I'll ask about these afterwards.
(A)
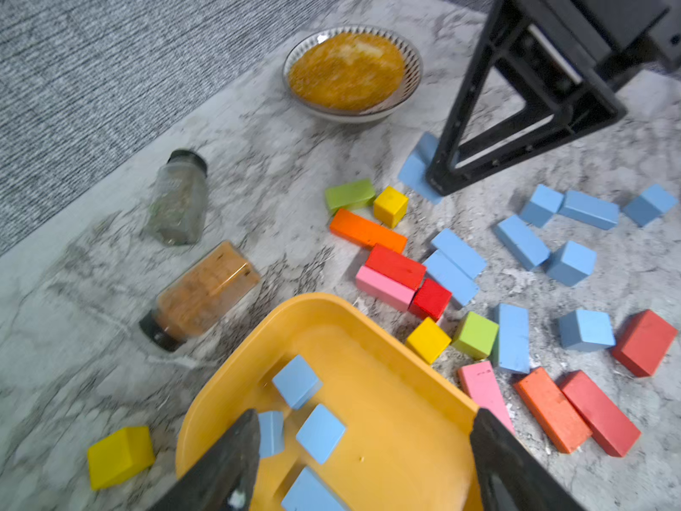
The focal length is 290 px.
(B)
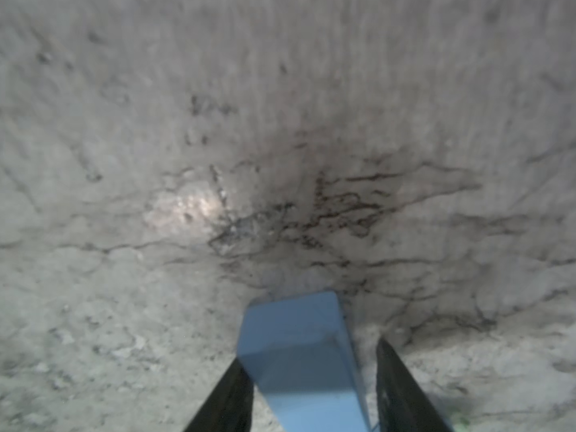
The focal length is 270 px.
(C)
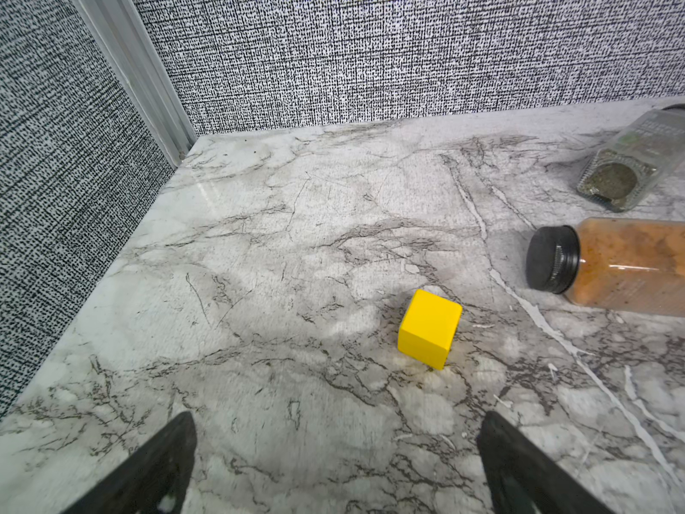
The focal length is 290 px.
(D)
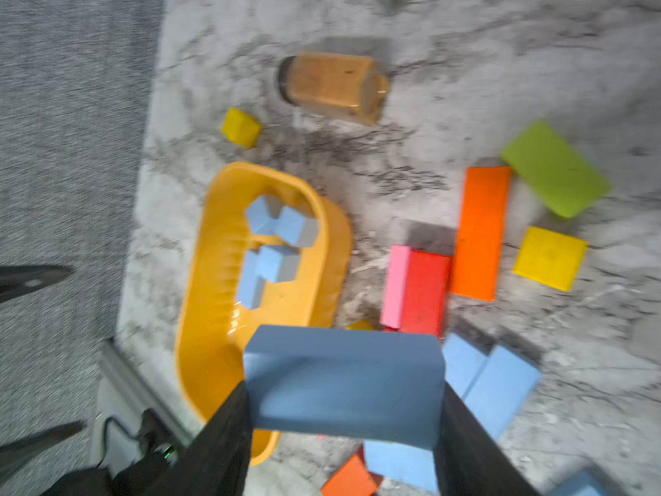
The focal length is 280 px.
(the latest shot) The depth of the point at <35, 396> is 57.1 cm.
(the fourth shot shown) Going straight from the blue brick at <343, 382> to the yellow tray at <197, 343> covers 30.5 cm.
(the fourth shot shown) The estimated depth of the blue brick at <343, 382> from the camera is 8.7 cm.
